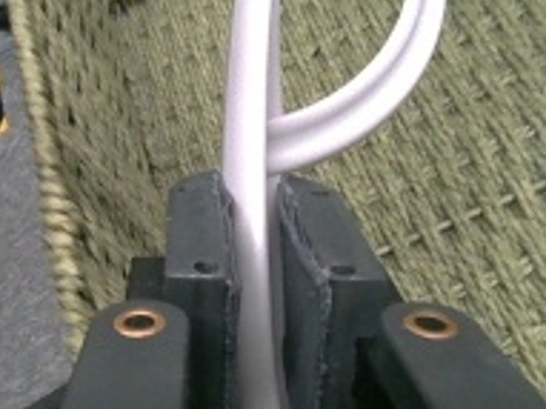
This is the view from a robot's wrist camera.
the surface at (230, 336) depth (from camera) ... 0.080 m
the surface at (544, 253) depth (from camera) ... 0.230 m
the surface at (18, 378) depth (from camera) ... 0.865 m
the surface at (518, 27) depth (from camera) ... 0.267 m
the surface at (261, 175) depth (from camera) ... 0.096 m
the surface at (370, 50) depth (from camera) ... 0.277 m
